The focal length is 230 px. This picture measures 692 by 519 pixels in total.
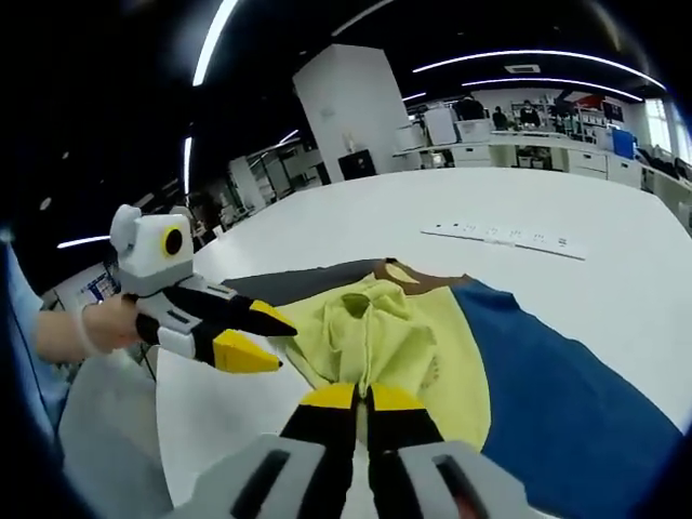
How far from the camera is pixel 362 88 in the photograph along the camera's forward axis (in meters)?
2.101

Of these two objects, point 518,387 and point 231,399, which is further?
point 231,399

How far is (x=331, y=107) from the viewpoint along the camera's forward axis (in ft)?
7.414

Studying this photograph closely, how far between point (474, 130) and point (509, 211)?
1818 millimetres

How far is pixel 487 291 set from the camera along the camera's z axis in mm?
211

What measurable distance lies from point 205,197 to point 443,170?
211.79 inches

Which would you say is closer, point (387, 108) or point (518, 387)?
point (518, 387)

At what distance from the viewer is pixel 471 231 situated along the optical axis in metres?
0.352

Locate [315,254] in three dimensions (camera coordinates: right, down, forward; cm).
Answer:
(-9.1, -4.6, 47.8)

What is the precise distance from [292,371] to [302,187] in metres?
5.387

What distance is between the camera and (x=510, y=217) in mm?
352

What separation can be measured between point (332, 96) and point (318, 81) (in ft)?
1.165

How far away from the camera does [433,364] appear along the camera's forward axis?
0.583ft

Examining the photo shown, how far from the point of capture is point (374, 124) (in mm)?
2294

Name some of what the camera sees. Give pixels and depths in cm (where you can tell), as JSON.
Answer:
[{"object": "pillar", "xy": [351, 108], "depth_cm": 219.5}, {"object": "strip", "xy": [503, 236], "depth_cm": 31.1}, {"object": "garment", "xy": [373, 335]}]

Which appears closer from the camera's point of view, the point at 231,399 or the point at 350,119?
the point at 231,399

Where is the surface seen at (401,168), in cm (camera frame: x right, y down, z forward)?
(52.3, -129.9, 249.0)

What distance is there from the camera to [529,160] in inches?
111.44
